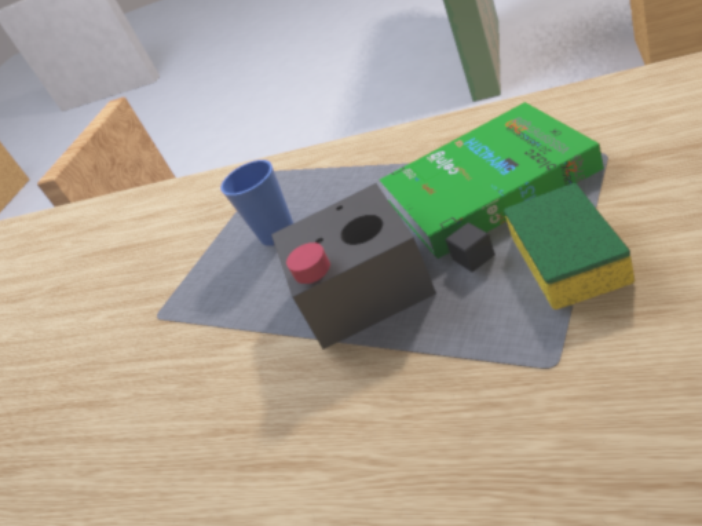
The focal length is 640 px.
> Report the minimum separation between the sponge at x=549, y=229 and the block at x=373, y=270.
8.5 cm
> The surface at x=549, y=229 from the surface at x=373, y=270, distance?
15.5 cm
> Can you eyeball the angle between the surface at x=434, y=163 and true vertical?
90°
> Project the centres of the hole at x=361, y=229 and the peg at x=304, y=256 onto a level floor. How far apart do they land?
6.1 cm
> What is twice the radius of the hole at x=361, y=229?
4.2 cm
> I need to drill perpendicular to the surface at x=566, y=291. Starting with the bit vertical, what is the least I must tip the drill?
90°
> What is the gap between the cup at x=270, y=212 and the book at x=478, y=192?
11.3 cm
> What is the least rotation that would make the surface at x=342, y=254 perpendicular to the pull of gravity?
0°
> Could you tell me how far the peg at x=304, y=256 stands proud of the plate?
1.7 cm
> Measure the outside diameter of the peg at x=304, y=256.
3.5 cm
